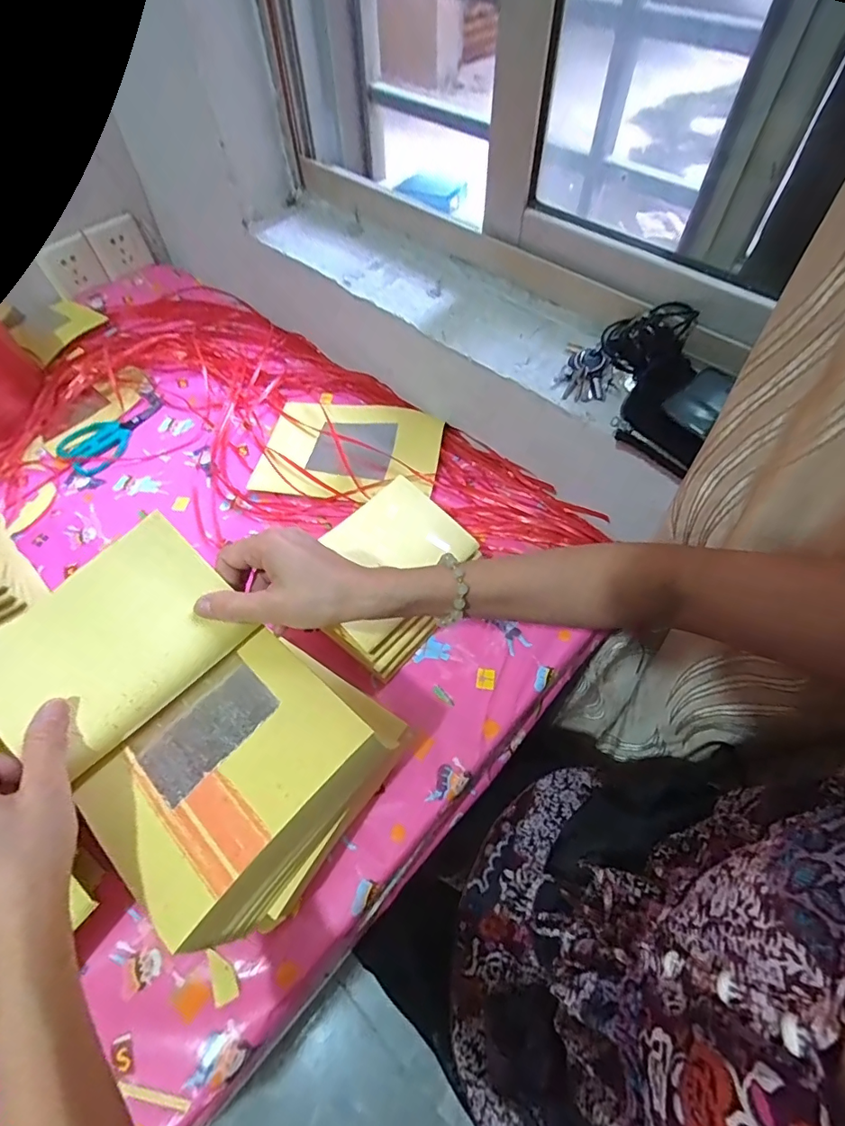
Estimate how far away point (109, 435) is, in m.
0.69
